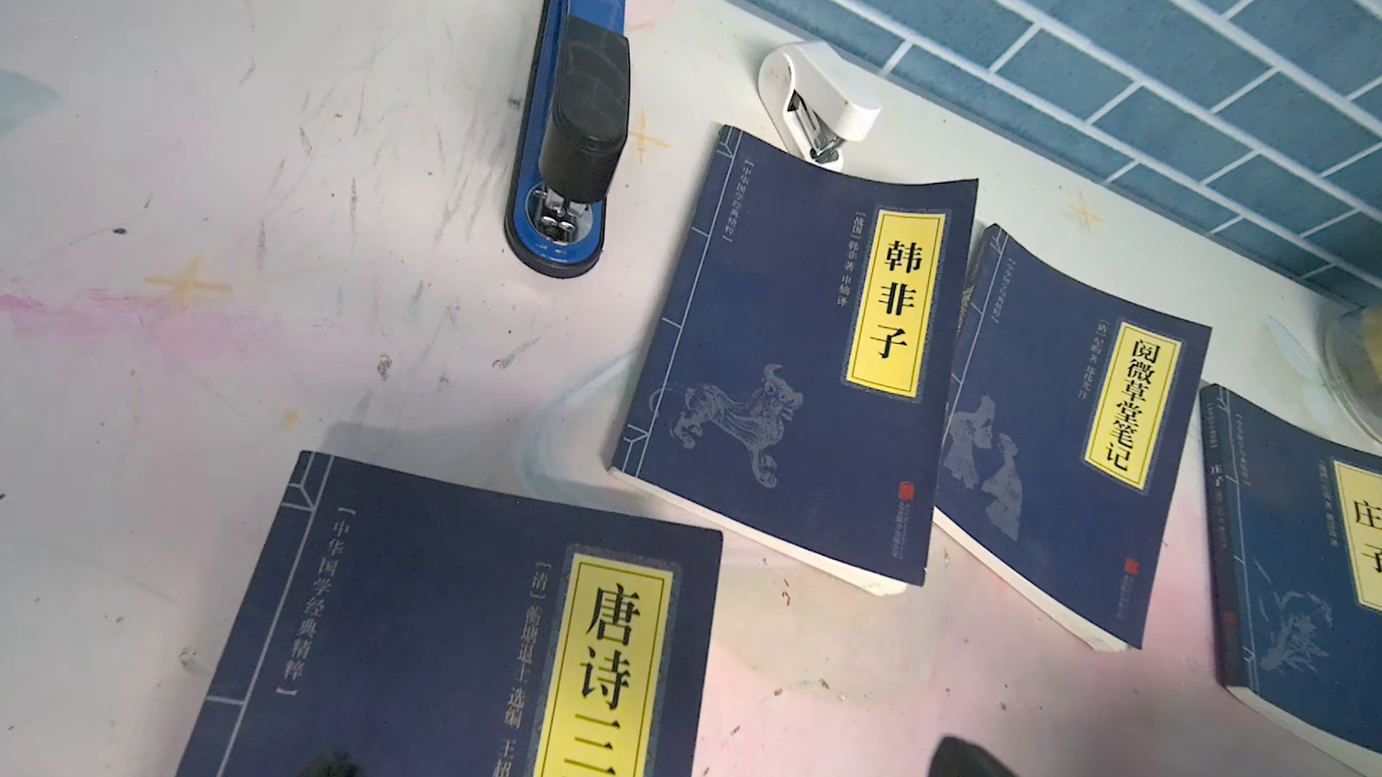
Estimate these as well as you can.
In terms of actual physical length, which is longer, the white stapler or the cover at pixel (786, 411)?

The cover.

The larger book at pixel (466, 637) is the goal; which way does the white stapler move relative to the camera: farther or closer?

Closer.

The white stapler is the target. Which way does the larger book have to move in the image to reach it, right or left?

Right.

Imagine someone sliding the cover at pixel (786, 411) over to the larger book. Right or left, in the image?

Left.

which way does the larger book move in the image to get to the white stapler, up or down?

Up.

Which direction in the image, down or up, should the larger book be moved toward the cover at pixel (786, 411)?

Up.

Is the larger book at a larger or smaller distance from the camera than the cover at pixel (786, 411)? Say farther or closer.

Closer.

